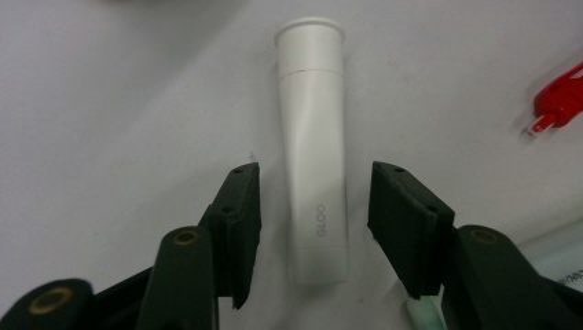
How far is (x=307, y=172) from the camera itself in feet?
0.327

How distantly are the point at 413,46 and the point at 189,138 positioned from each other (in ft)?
0.341

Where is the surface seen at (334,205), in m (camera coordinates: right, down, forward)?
(0.014, 0.013, 0.099)

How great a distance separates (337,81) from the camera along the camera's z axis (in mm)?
106

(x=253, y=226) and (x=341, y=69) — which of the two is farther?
(x=341, y=69)

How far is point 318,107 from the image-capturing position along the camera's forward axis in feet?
0.335

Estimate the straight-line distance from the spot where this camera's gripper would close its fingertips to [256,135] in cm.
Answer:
3.2

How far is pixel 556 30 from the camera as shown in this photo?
13.5 centimetres

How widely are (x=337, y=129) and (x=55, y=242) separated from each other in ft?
0.370

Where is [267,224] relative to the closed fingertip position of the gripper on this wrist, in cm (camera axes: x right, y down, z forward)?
(-1.9, 1.6, 0.3)

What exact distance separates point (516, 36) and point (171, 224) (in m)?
0.170

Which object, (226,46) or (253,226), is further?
(226,46)

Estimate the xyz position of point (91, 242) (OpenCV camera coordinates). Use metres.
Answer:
(-0.076, 0.029, 0.112)

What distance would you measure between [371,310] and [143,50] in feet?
0.457

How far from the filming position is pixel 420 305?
10.5 centimetres

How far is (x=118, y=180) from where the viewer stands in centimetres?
11.6

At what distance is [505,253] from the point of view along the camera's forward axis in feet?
0.198

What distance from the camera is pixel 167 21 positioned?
4.98 inches

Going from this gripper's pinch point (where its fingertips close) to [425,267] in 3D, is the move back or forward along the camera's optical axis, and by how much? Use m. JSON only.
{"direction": "back", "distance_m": 0.043}

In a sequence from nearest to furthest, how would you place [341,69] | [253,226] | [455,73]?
[253,226], [341,69], [455,73]

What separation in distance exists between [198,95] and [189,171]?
0.031 metres

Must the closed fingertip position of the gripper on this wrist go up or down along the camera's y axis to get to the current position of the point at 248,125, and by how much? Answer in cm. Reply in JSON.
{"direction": "up", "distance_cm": 2.4}

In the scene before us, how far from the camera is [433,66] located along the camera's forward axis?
0.426ft

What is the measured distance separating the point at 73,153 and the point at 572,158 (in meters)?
0.206

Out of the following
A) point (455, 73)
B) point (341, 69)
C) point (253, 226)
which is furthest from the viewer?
point (455, 73)

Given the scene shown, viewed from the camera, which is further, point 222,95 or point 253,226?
point 222,95

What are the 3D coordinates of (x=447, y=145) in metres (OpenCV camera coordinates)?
(0.066, -0.009, 0.125)
